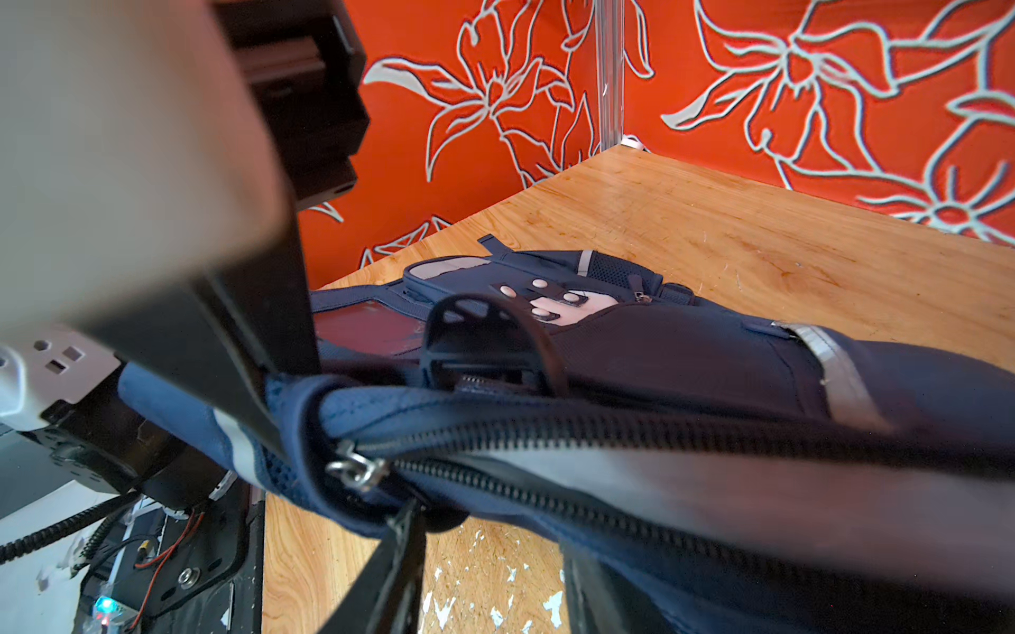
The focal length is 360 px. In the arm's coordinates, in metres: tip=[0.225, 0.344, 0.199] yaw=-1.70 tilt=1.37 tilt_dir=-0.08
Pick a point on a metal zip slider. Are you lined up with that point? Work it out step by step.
Metal zip slider: pixel (357, 468)
Going straight down, the gripper lands at: (491, 509)
Gap right in the picture ~ -0.023 m
Gap up in the picture ~ -0.002 m
Picture right, in the arm's axes = (cos(yaw), sin(yaw)) = (cos(-1.70), sin(-1.70)) = (-0.129, -0.992)
Picture up, in the arm's axes = (-sin(yaw), cos(yaw)) = (0.992, -0.129)
Move = gap right * picture right + gap up * picture up = -0.023 * (-0.129, -0.992) + (-0.002) * (0.992, -0.129) = (0.001, 0.023) m
Target = tip + move = (0.225, 0.344) + (0.001, 0.023) = (0.226, 0.367) m
Length of the move = sqrt(0.001**2 + 0.023**2) = 0.023 m
Lined up (within 0.02 m)? 0.023 >= 0.02, so no
